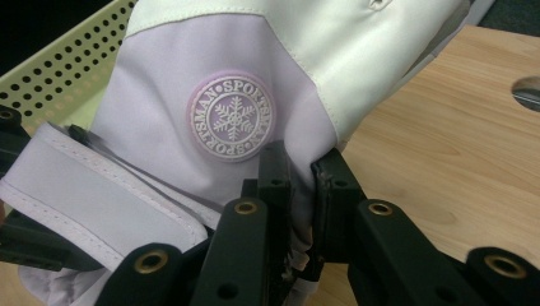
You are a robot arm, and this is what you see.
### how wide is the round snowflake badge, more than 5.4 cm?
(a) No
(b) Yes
(a) No

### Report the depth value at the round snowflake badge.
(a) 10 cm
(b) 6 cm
(a) 10 cm

